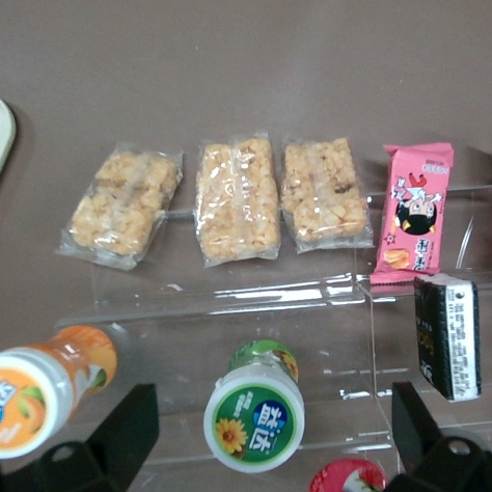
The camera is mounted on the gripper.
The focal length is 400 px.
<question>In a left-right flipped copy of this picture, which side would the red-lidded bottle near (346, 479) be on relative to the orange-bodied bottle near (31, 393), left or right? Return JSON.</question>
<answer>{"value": "left"}</answer>
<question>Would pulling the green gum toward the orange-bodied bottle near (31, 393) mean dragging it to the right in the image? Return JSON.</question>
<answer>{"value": "no"}</answer>
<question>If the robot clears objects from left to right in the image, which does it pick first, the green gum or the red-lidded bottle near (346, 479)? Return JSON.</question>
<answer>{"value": "the green gum"}</answer>
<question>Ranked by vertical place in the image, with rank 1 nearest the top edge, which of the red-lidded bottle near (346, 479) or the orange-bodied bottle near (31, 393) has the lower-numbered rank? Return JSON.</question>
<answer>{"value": "the orange-bodied bottle"}</answer>
